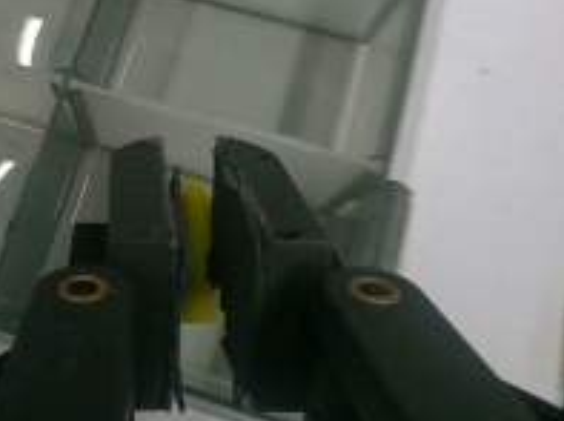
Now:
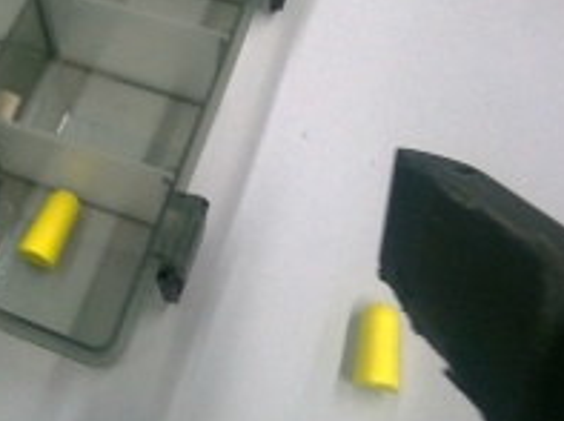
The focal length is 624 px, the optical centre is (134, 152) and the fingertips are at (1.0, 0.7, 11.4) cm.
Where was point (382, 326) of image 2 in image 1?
out of view
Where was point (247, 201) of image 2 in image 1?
[421, 166]
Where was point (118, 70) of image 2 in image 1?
out of view
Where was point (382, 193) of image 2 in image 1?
out of view
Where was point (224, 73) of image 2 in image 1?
[418, 4]
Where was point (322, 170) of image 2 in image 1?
[513, 119]
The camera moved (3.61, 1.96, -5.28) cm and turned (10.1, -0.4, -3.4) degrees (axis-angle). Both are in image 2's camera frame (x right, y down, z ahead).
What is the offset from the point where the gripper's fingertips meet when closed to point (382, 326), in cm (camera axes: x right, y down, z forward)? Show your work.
Same point in image 1: out of view, so can't triangulate
Depth ≈ 18.1 cm
Right of the camera = (x - centre x) × depth / focal length = (382 - 134) × 18.1 / 624 = 7.2 cm
Down from the camera = (y - centre y) × depth / focal length = (326 - 152) × 18.1 / 624 = 5.0 cm
Offset = (right, down, depth) - fingertips = (7.2, 5.0, 18.1) - (1.0, 0.7, 11.4) = (6.2, 4.3, 6.7) cm
Between the fingers? no
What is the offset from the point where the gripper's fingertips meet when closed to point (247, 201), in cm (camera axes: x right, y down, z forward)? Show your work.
Same point in image 1: (421, 166)
Lens distortion: small
Without the rotation = (421, 166) rotated by (-10.1, 0.4, 3.4) degrees = (428, 296)
Shift in x = 428 - 247 = 181 px
Pixels from centre = 428 - 134 = 294 px
Depth = (focal length × move right - pixels from centre × move ahead) / shift = (624 × 3.61 - 294 × (-5.28)) / 181 = (2252.64 - (-1552.32)) / 181 = 3804.96 / 181 = 21.0 cm
Right of the camera = (x - centre x) × depth / focal length = (247 - 134) × 21.0 / 624 = 3.8 cm
Down from the camera = (y - centre y) × depth / focal length = (201 - 152) × 21.0 / 624 = 1.6 cm
Offset = (right, down, depth) - fingertips = (3.8, 1.6, 21.0) - (1.0, 0.7, 11.4) = (2.8, 0.9, 9.6) cm
Between the fingers? no
